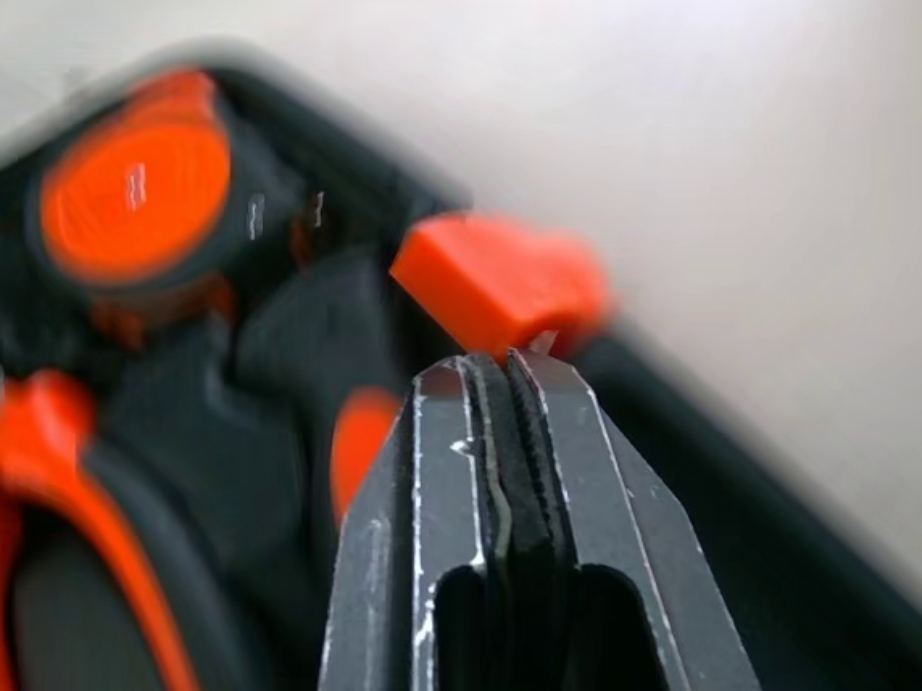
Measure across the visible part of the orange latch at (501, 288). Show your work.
Actual size: about 3.7 cm
Endpoints: (396, 261), (605, 316)
Size in pixels = sqrt((605 - 396)^2 + (316 - 261)^2) = 216 px
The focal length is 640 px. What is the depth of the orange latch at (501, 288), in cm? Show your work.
Distance = focal length * actual size / size in pixels = 640 * 3.7 / 216 = 11.0 cm
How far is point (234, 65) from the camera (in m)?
0.167
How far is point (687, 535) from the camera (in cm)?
6.1
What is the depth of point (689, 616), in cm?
5.4
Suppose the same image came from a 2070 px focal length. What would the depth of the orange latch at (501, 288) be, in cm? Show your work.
Distance = focal length * actual size / size in pixels = 2070 * 3.7 / 216 = 35.5 cm
